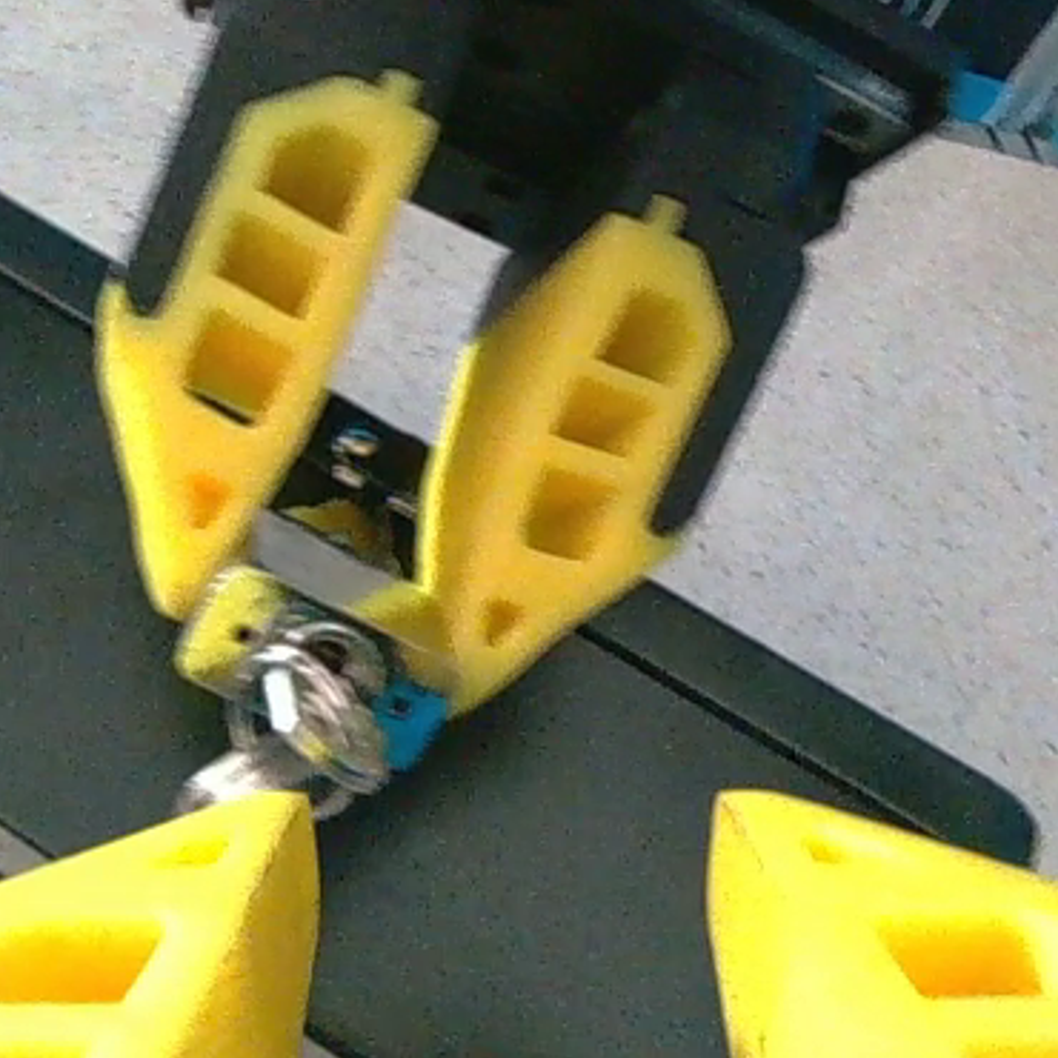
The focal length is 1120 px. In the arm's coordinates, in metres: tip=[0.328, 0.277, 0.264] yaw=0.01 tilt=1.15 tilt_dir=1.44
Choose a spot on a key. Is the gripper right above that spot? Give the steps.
Key: at (407, 727)
Where the gripper would land: (360, 1012)
Offset right in the picture ~ -0.002 m
Offset up in the picture ~ 0.025 m
Picture right, in the arm's axes = (cos(yaw), sin(yaw)) = (cos(0.01), sin(0.01)) = (1.000, 0.010)
Picture up, in the arm's axes = (-sin(yaw), cos(yaw)) = (-0.010, 1.000)
Move = offset right * picture right + offset up * picture up = -0.002 * (1.000, 0.010) + 0.025 * (-0.010, 1.000) = (-0.002, 0.025) m
Goal = tip + move = (0.328, 0.277) + (-0.002, 0.025) = (0.326, 0.302) m
Distance to move = sqrt((-0.002)**2 + 0.025**2) = 0.025 m
Lined up (within 0.02 m)? 0.025 >= 0.02, so no
